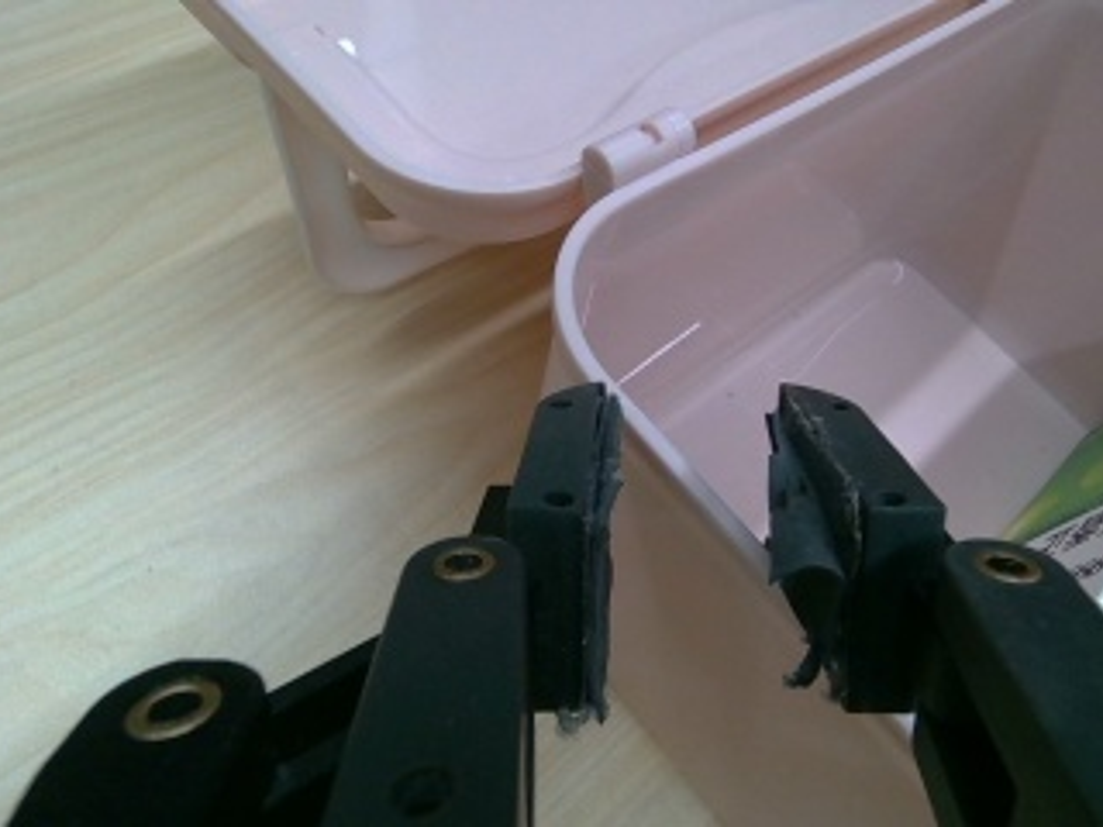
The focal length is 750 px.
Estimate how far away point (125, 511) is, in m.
0.202
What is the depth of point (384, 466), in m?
0.224
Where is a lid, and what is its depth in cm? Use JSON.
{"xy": [460, 94], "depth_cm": 16.8}
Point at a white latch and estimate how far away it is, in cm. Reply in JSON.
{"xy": [642, 146], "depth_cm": 11.7}
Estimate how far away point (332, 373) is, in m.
0.234
